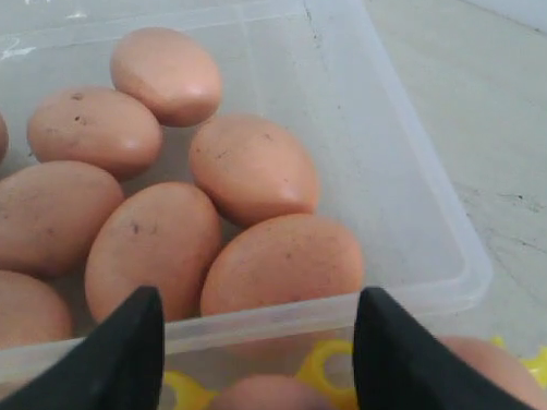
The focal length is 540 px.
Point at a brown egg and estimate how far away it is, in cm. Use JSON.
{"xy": [162, 68], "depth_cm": 23.8}
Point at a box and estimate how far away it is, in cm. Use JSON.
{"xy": [24, 23], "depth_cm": 32.1}
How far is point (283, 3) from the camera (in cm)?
33.5
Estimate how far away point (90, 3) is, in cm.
31.9
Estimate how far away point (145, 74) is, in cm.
23.7
